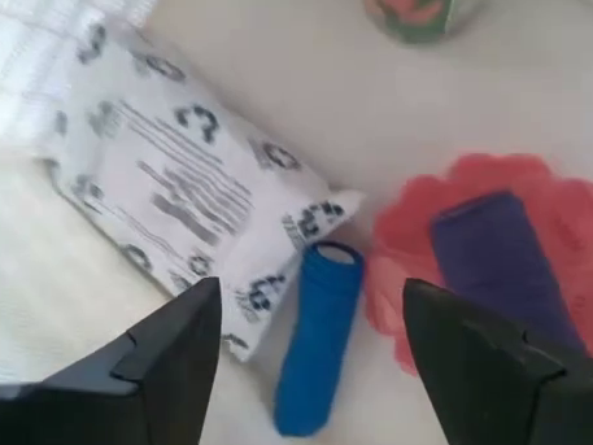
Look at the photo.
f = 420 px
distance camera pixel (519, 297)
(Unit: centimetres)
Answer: 17.5cm
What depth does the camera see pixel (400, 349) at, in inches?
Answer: 9.1in
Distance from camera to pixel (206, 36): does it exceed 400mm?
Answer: No
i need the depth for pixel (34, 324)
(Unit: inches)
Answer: 7.2in
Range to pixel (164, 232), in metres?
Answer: 0.226m
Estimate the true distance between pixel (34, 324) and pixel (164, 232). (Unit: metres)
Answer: 0.074m
